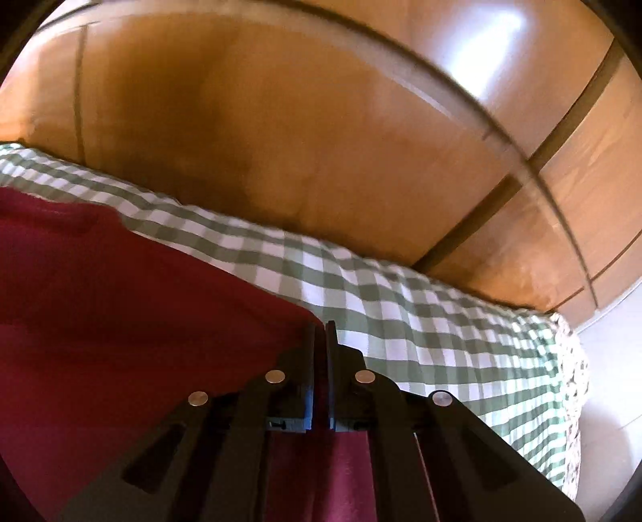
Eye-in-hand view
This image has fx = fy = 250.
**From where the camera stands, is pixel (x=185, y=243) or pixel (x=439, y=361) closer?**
Looks like pixel (x=185, y=243).

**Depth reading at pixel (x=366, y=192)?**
19.4 cm from the camera.

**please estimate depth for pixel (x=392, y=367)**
The depth is 13.7 cm.

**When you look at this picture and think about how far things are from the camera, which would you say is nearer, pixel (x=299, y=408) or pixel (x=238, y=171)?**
Pixel (x=299, y=408).

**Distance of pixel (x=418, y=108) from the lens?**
Roughly 13.4 cm.

